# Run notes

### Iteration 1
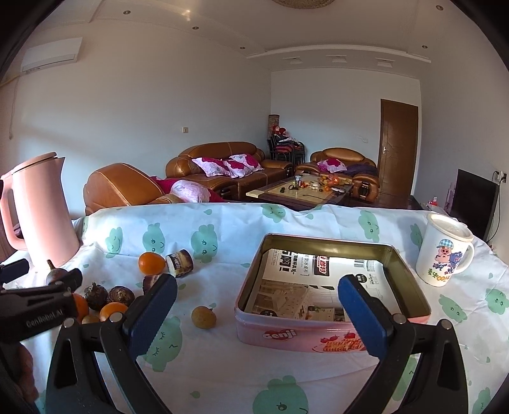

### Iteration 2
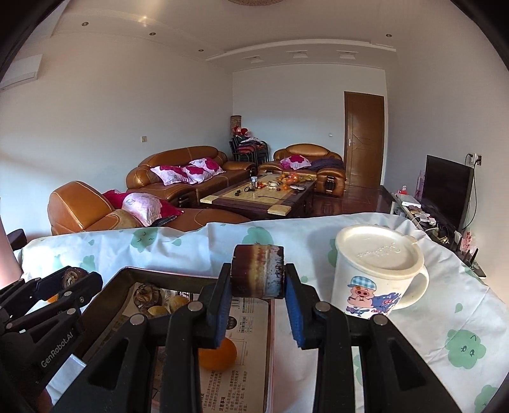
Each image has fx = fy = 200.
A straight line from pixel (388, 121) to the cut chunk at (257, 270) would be 179 inches long.
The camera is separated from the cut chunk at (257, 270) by 4 inches.
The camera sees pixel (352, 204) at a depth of 117 inches.
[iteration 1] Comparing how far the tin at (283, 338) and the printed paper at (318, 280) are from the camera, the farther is the printed paper.
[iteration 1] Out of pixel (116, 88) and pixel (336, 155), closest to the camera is pixel (116, 88).
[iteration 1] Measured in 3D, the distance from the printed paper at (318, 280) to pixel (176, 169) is 98 inches.
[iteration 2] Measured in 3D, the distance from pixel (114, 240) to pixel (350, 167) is 170 inches.
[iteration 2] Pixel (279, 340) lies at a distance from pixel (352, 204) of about 127 inches.
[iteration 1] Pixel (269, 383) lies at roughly 5 inches from the camera.
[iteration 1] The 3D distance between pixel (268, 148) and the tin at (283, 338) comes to 177 inches.
